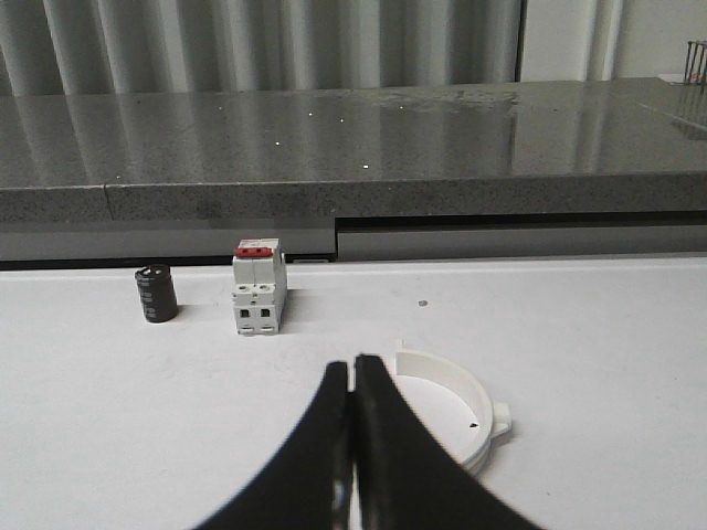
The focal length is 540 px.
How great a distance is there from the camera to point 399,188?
1.782 ft

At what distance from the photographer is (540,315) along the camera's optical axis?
1.610ft

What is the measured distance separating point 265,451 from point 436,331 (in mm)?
184

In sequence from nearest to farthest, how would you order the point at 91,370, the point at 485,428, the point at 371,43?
1. the point at 485,428
2. the point at 91,370
3. the point at 371,43

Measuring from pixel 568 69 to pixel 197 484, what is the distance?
3.326ft

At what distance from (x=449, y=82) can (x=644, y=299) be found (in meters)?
0.67

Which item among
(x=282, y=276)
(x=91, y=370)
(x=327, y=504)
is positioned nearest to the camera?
(x=327, y=504)

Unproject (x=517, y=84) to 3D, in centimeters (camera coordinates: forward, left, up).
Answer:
(104.4, -31.9, 32.0)

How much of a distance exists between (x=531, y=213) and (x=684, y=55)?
779 millimetres

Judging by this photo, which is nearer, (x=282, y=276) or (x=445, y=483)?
(x=445, y=483)

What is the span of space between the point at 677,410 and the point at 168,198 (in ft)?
1.55

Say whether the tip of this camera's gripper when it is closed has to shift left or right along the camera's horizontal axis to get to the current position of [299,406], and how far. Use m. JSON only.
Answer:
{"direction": "left", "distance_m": 0.039}

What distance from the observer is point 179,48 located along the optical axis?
3.465 ft

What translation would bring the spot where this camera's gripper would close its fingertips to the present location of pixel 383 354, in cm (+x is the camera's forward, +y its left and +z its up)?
(32.8, -2.5, -5.2)

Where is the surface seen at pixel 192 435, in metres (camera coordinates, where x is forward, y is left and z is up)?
(0.370, 0.106, -0.124)

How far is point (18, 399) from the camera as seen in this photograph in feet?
1.34

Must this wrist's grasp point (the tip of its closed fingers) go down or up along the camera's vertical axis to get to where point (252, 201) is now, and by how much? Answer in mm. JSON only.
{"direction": "up", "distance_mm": 83}

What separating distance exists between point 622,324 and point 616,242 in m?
0.14

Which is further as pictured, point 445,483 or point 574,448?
point 574,448

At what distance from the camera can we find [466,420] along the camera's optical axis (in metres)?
0.38

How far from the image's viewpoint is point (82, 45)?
107.6 cm

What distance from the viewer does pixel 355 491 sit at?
0.09 m

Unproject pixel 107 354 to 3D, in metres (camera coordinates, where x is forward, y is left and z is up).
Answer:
(0.458, 0.203, -0.086)

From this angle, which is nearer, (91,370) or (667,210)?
(91,370)

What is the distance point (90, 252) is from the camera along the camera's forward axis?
605 millimetres

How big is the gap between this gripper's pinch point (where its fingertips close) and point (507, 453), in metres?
0.27

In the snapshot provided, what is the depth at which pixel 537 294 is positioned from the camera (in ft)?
1.72
